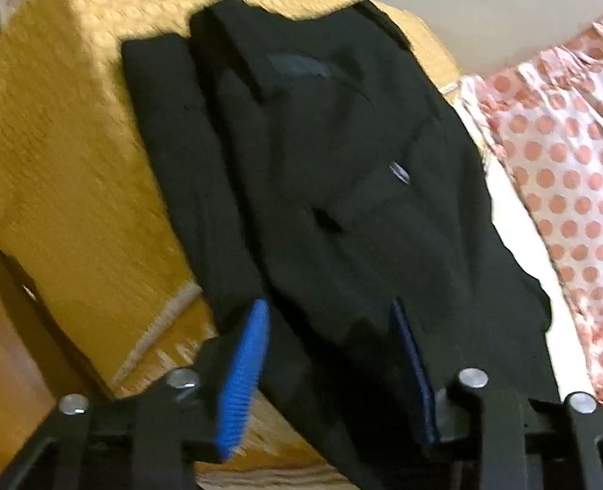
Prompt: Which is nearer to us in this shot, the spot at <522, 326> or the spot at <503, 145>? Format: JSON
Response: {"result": "spot at <522, 326>"}

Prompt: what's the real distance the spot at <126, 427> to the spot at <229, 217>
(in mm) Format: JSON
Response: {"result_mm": 75}

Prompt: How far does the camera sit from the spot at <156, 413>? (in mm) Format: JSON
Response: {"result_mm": 68}

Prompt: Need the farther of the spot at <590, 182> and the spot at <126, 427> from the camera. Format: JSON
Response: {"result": "spot at <590, 182>"}

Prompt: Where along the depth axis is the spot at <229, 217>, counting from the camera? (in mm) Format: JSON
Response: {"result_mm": 124}

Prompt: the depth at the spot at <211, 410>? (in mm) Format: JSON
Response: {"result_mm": 72}

